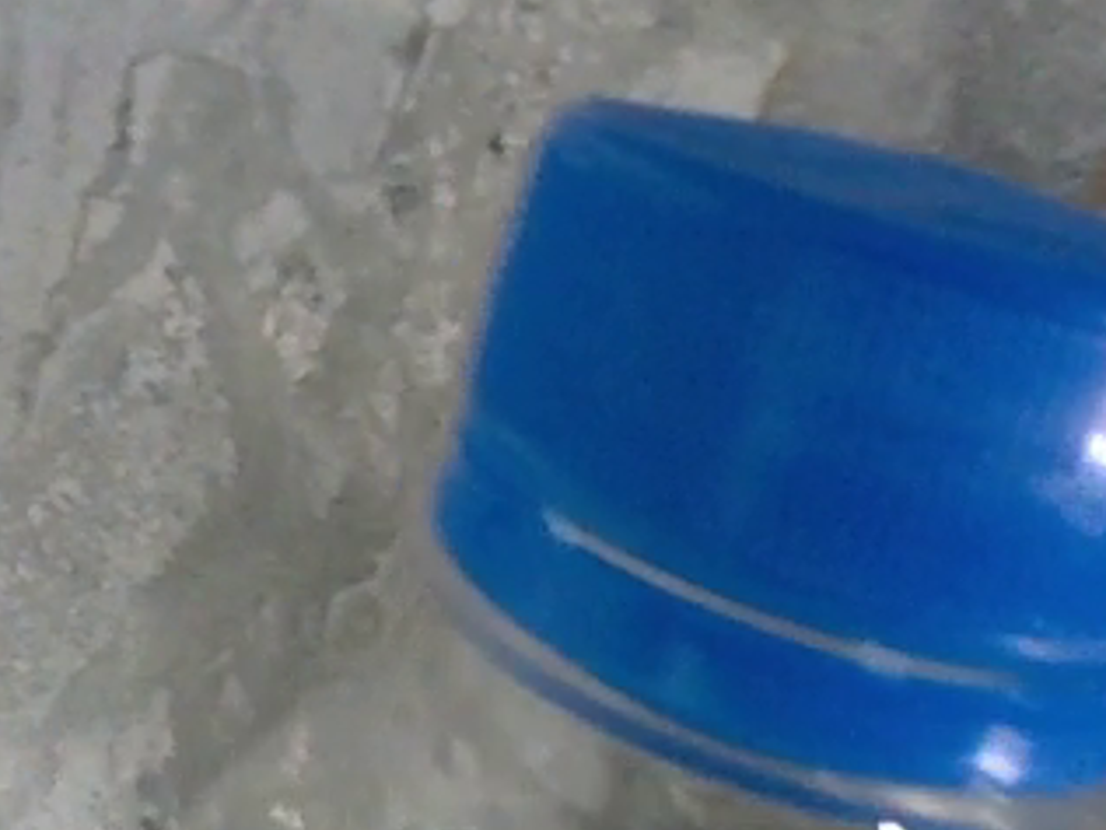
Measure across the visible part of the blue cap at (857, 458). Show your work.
Physical size ≈ 3.0 cm
Opposite edges: (755, 768), (955, 166)
Size in pixels = √((955 - 755)² + (768 - 166)²) = 634 px
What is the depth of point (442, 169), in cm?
7.9
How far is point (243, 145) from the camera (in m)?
0.08
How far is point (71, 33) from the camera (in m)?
0.09
